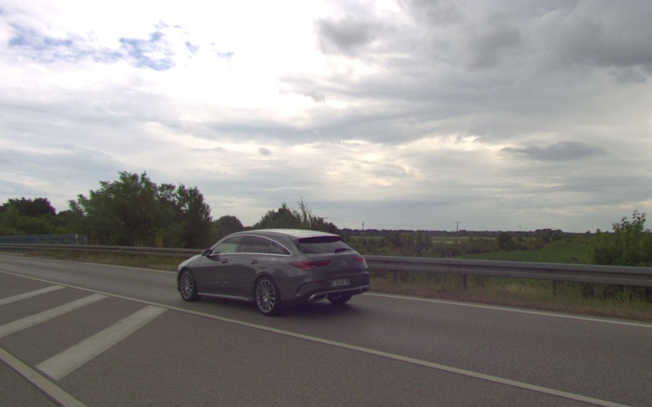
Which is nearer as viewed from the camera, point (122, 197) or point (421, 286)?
point (421, 286)

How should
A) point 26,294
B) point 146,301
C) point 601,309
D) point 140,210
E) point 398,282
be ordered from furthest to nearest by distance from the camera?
point 140,210
point 26,294
point 146,301
point 601,309
point 398,282

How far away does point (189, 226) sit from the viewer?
33129 millimetres

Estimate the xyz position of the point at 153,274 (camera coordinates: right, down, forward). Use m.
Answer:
(-5.99, 2.43, 17.81)

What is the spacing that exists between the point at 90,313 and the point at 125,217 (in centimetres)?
2144

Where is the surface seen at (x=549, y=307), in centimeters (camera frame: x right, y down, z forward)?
(384, 174, 801)

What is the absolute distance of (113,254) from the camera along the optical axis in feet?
82.2

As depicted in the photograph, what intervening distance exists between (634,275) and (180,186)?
1234 inches

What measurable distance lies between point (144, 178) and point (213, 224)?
16.7 ft

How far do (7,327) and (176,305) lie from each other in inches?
107

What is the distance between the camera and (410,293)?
21.9 feet

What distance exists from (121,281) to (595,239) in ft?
42.8

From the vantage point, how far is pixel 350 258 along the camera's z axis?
6.76 m

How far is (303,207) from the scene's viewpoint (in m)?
20.5

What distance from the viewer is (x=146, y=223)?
96.8 ft

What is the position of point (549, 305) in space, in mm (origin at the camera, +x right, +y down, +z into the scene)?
(3860, 1718, 8042)

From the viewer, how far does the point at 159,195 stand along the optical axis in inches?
1395

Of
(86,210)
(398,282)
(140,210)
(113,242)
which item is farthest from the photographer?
(86,210)

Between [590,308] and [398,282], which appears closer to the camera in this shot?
[398,282]

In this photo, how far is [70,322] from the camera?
8467mm

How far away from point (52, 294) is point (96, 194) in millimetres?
21635

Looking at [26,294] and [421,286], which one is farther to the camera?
[26,294]

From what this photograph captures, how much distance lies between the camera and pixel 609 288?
29.5 feet
